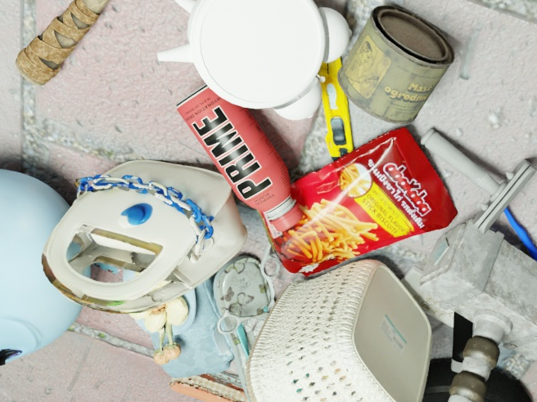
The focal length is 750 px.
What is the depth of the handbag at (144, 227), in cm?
82.1
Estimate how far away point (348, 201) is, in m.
0.825
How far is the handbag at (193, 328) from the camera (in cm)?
96.3
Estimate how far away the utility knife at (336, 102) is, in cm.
79.8
